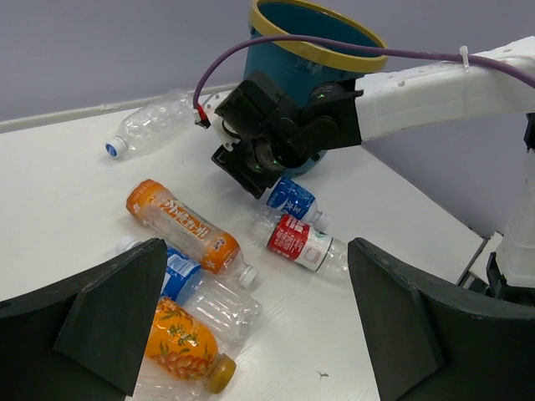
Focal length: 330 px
**Suppose the orange-labelled bottle at (151, 202) were carried across to the other side of the gripper. Would the gripper then be to the right of it, as the camera sees it?**
no

**Which sideways direction, left or right, would not bring the gripper nearer to the blue-labelled bottle at (218, 304) as the camera sees it?**
right

**Which side border of the image, left or right, has more space between it and the orange-labelled bottle at (151, 202)?**
right

